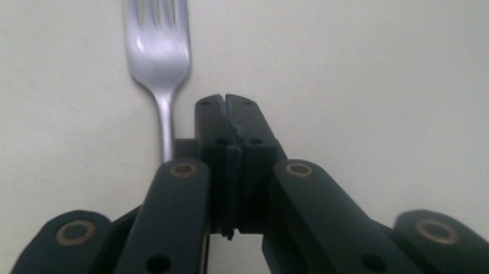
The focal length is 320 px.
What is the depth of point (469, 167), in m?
0.151
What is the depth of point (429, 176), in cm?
14.6
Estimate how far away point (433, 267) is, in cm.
5.7
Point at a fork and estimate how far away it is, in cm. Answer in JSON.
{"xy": [159, 49], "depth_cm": 12.4}
